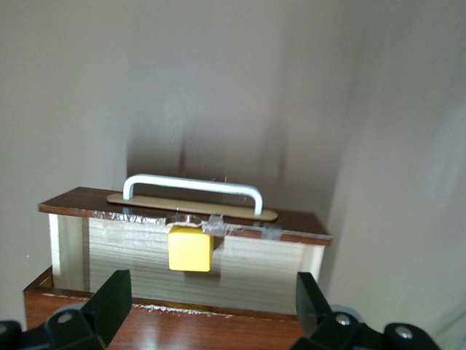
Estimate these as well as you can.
Query: Test: the block width greater than 3.4 centimeters?
[A] No
[B] Yes
Result: B
